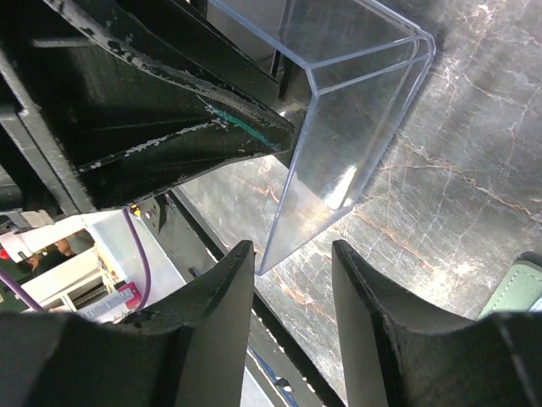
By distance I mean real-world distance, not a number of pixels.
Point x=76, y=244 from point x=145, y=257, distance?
From point x=76, y=244 to point x=145, y=257 it is 3.908 m.

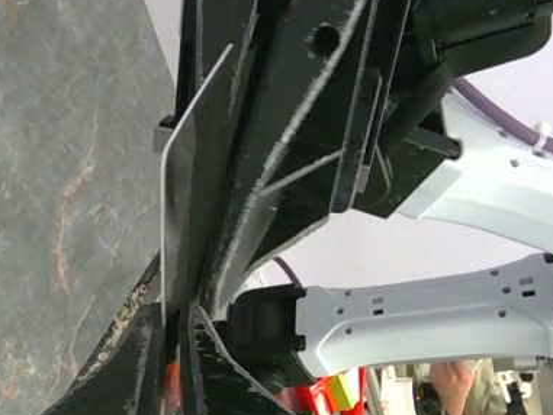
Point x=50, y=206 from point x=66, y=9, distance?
From point x=50, y=206 to point x=66, y=9 it is 0.188 m.

